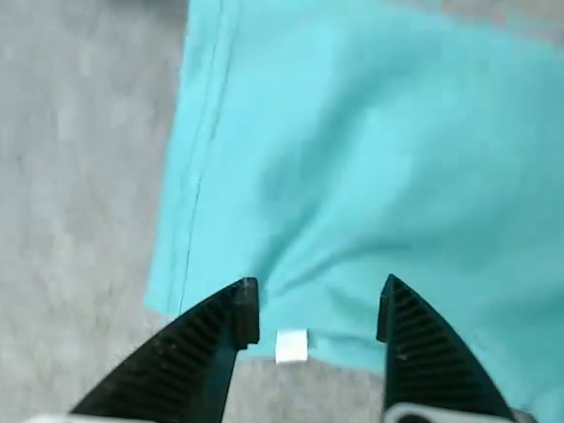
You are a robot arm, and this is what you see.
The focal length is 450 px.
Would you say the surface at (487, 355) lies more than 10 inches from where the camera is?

no

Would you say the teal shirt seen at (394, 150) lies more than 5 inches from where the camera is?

yes

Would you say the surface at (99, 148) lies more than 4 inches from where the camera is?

yes

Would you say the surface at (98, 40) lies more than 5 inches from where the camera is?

yes

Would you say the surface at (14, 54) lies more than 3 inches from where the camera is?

yes

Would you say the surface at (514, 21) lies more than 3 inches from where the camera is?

yes

